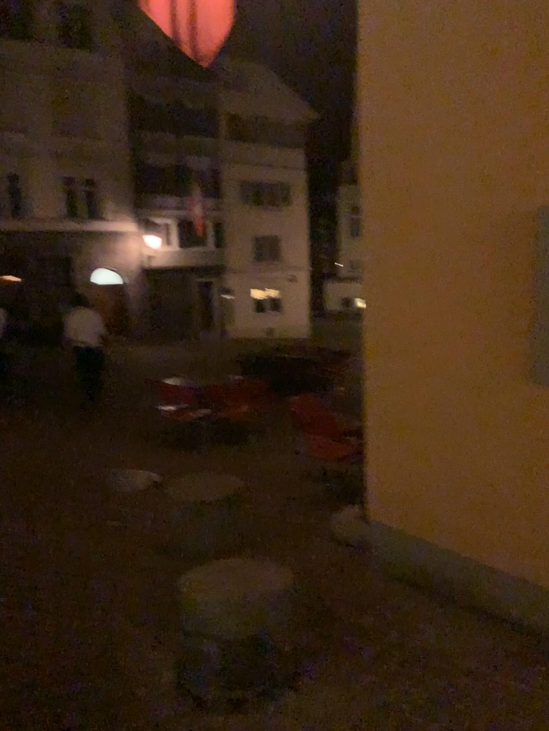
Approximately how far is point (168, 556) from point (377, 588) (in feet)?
4.28

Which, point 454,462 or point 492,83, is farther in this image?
point 454,462

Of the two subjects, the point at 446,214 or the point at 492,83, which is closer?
the point at 492,83

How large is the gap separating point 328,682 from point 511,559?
3.19 feet

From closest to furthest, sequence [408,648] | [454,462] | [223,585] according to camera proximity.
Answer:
[223,585] < [408,648] < [454,462]

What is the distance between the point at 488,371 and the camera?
105 inches

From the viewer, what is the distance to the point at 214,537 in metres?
3.88

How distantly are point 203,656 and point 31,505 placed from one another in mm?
2705

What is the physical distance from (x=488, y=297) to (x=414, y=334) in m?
0.43

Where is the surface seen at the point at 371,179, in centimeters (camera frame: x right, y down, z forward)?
(48, -87, 298)

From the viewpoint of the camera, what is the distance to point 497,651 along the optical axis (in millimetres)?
2521

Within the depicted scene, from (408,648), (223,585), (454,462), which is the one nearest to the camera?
(223,585)

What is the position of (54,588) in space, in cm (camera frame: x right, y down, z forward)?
(-119, 126, 333)

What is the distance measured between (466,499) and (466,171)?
58.2 inches

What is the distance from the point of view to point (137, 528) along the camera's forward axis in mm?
4230

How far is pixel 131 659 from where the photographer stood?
2.68 meters

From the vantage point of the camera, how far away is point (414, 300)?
115 inches

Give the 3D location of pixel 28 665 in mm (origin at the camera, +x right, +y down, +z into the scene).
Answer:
(-1054, 1328, 2635)

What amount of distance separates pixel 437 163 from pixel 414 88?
36 centimetres

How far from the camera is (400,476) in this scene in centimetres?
315

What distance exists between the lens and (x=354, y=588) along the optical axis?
313 centimetres

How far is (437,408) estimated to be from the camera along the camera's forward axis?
2.90 m
